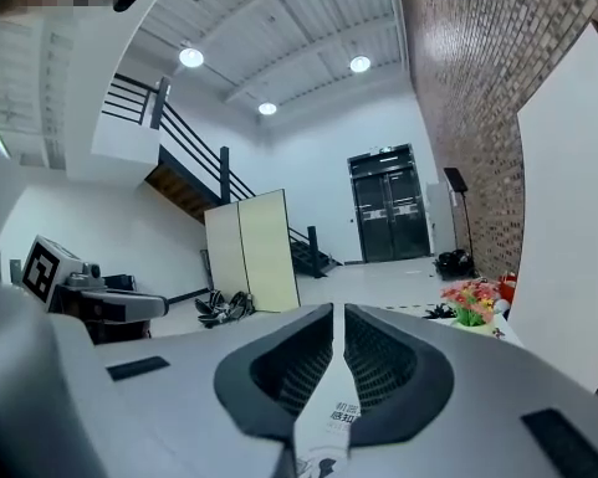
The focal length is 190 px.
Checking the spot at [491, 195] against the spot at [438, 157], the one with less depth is the spot at [491, 195].
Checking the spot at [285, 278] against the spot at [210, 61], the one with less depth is the spot at [285, 278].
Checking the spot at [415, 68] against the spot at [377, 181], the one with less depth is the spot at [415, 68].
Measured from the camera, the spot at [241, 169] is 5.73 m away.
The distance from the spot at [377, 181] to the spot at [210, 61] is 5.94 m.
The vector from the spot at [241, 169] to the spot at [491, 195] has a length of 6.16 m.
